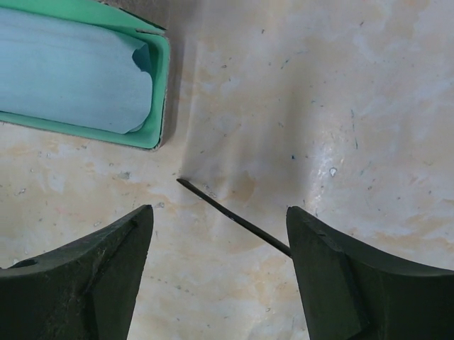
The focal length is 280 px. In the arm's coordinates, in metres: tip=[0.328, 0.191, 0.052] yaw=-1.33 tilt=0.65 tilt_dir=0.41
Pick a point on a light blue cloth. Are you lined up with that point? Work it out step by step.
Light blue cloth: at (69, 72)
Spot straight below the gripper: (227, 189)
Offset right in the image ≈ -0.095 m
Offset up in the image ≈ 0.073 m
Image right, in the arm's axes = (cos(yaw), sin(yaw)) = (cos(-1.33), sin(-1.33)) = (0.238, -0.971)
Image up, in the arm's axes = (-sin(yaw), cos(yaw)) = (0.971, 0.238)
Move = offset right × image right + offset up × image up = -0.095 × (0.238, -0.971) + 0.073 × (0.971, 0.238) = (0.048, 0.110) m
New position = tip + move = (0.328, 0.191) + (0.048, 0.110) = (0.376, 0.301) m
Length of the move = √(0.048² + 0.110²) = 0.120 m
Lined up (within 0.02 m)? 0.120 ≥ 0.02, so no
